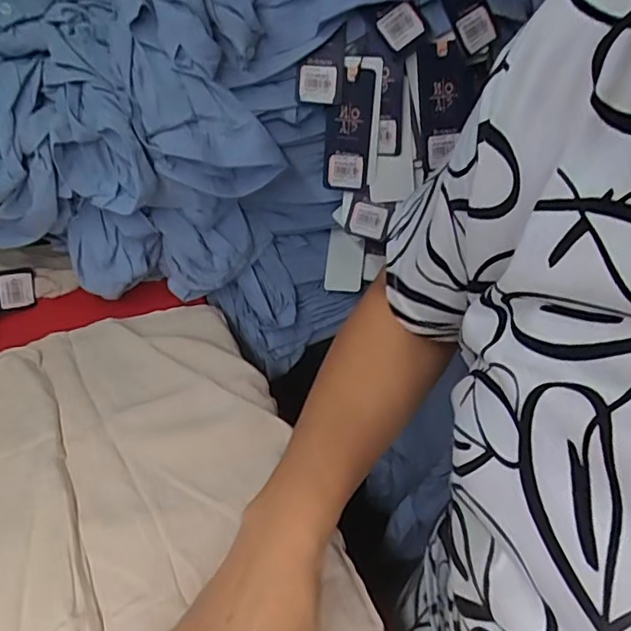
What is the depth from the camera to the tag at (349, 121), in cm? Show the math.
Opposite edges: (358, 67), (347, 191)
Physical span parallel to the image plane: about 12.3 cm
Span in pixels = sqrt((358 - 347)^2 + (191 - 67)^2) = 124 px
Focal length: about 580 px
Distance from the camera = focal length * physical span / span in pixels = 580 * 12.3 / 124 = 57.5 cm
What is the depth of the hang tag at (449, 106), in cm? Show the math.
Opposite edges: (428, 42), (433, 171)
Physical span parallel to the image plane: about 12.6 cm
Span in pixels = sqrt((433 - 428)^2 + (171 - 42)^2) = 129 px
Distance from the camera = focal length * physical span / span in pixels = 580 * 12.6 / 129 = 56.7 cm
